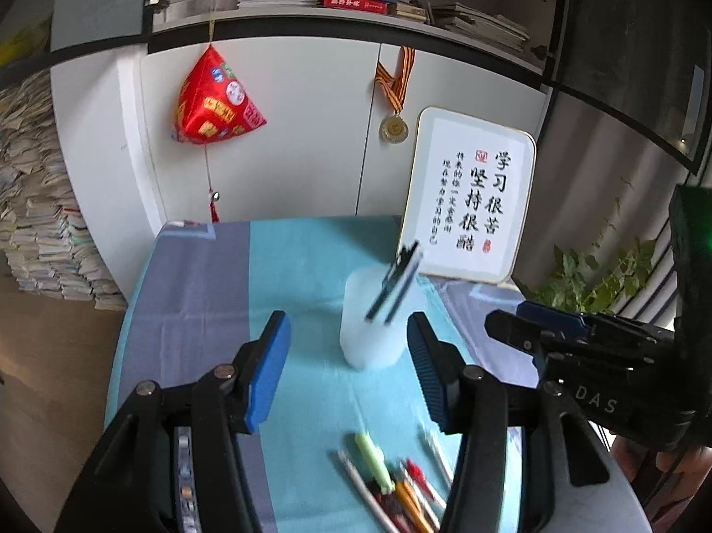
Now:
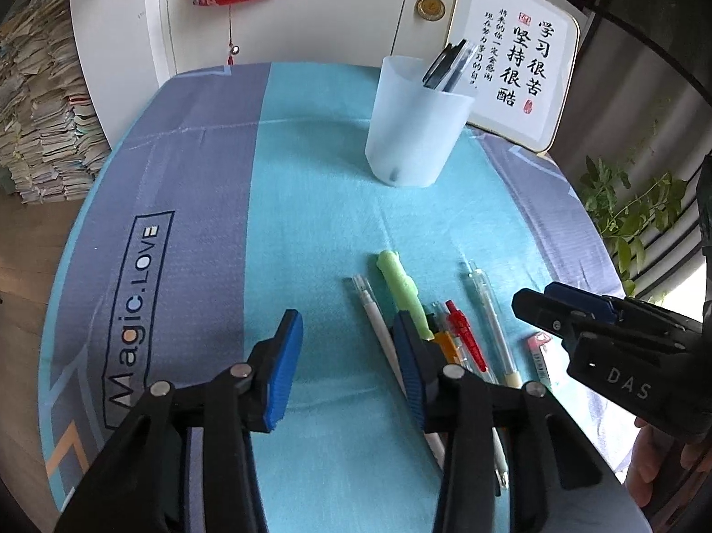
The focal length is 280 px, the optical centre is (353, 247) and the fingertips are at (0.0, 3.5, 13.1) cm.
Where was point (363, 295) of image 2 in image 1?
[346, 463]
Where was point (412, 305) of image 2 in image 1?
[379, 470]
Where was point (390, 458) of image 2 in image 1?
out of view
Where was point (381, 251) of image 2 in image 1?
[357, 430]
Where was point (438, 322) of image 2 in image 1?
[398, 475]
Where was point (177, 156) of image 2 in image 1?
[186, 346]
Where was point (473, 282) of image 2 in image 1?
[427, 441]
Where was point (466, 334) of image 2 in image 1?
[421, 480]
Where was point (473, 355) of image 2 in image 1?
[425, 493]
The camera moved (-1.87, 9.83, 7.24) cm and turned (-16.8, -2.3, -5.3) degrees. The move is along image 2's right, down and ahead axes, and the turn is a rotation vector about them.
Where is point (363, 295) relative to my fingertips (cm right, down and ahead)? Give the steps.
Same point in image 1: (346, 463)
Lens distortion: too large to triangulate
Depth ≈ 16.8 cm
Right of the camera = (x - centre x) × depth / focal length = (363 - 353) × 16.8 / 280 = 0.6 cm
Down from the camera = (y - centre y) × depth / focal length = (295 - 247) × 16.8 / 280 = 2.9 cm
From the fingertips = (right, down, depth) - fingertips = (0.6, 2.9, 16.8) - (0.0, 3.5, 13.1) = (0.6, -0.6, 3.7) cm
Would the fingertips close on that exact spot? no
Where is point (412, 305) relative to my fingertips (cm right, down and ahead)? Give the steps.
Same point in image 1: (379, 470)
Lens distortion: too large to triangulate
Depth ≈ 15.7 cm
Right of the camera ≈ 3.4 cm
Down from the camera ≈ 3.4 cm
From the fingertips = (right, down, depth) - fingertips = (3.4, 3.4, 15.7) - (0.0, 3.5, 13.1) = (3.4, -0.1, 2.6) cm
Would the fingertips close on that exact spot? no
